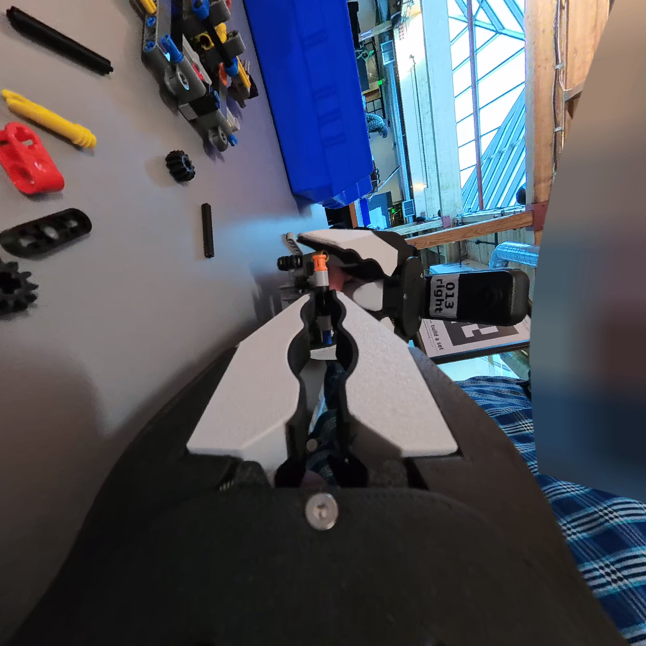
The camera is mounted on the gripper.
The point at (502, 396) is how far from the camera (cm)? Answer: It's roughly 31.1cm from the lens.
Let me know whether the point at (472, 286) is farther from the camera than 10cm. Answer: Yes
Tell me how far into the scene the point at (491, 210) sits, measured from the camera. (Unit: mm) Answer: 4805mm or so.
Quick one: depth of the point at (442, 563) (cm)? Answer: It's roughly 4.3cm from the lens.
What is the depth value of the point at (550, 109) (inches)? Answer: It's roughly 124.0in from the lens.
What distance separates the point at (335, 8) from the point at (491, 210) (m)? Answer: Best guess: 5.681m.
